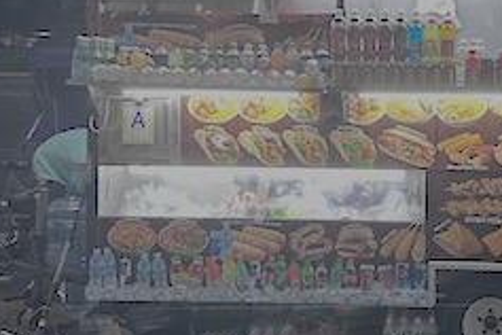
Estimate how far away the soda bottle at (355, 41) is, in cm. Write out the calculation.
Opposite edges: (356, 14), (356, 62)
Physical size ≈ 30.4 cm
Size in pixels = 62 - 14 = 48 px
Focal length ≈ 990 px
Depth = focal length × physical size / size in pixels = 990 × 30.4 / 48 = 627.0 cm
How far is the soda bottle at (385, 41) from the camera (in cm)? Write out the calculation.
Opposite edges: (385, 15), (386, 62)
Physical size ≈ 29.5 cm
Size in pixels = √((386 - 385)² + (62 - 15)²) = 47 px
Depth = focal length × physical size / size in pixels = 990 × 29.5 / 47 = 621.4 cm
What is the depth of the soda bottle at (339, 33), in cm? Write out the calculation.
Opposite edges: (339, 9), (338, 62)
Physical size ≈ 33.8 cm
Size in pixels = √((339 - 338)² + (62 - 9)²) = 53 px
Depth = focal length × physical size / size in pixels = 990 × 33.8 / 53 = 631.4 cm
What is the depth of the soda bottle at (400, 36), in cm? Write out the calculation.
Opposite edges: (399, 14), (400, 62)
Physical size ≈ 30.3 cm
Size in pixels = √((400 - 399)² + (62 - 14)²) = 48 px
Depth = focal length × physical size / size in pixels = 990 × 30.3 / 48 = 624.9 cm
